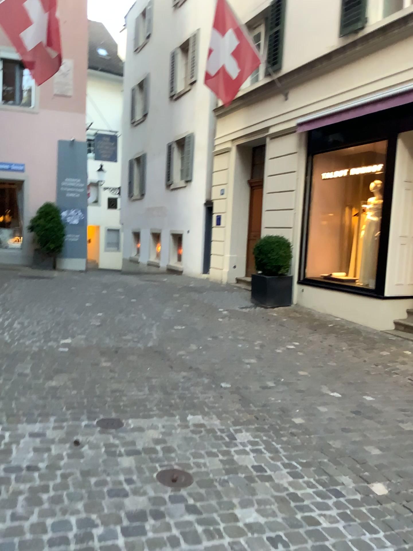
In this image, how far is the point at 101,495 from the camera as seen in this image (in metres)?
2.29

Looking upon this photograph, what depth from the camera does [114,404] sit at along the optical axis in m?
3.48

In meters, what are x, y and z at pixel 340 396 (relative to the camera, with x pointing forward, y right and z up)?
(4.30, 1.26, -1.19)

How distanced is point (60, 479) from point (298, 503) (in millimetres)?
1266

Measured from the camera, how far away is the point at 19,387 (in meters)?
3.59

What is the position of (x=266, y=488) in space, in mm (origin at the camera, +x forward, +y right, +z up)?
(2547, 340, -1221)

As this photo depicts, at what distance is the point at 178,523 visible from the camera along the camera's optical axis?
2154mm

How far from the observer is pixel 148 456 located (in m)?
2.75

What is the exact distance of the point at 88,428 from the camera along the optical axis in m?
3.03

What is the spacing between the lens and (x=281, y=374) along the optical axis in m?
4.77

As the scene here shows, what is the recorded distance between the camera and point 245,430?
10.8 feet

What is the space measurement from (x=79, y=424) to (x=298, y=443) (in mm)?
1513

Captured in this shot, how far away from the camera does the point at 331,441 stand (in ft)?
10.8

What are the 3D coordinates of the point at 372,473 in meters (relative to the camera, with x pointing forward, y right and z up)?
(2.89, 1.05, -1.29)
